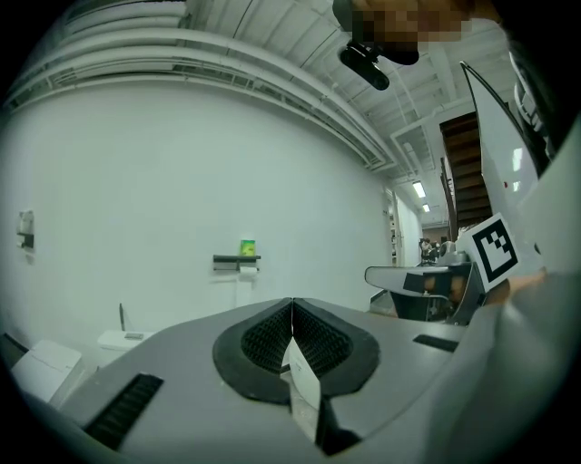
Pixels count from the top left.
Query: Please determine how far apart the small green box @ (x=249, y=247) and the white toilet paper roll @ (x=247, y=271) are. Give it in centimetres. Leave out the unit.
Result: 14.6
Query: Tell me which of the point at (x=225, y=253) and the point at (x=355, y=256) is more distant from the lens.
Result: point at (x=355, y=256)
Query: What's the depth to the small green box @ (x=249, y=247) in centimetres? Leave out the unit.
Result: 83.0
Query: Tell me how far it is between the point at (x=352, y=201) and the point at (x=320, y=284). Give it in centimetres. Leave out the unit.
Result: 113.5
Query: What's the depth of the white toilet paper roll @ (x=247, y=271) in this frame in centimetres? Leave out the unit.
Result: 80.2
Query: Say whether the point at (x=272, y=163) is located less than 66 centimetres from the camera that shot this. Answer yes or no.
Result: No.
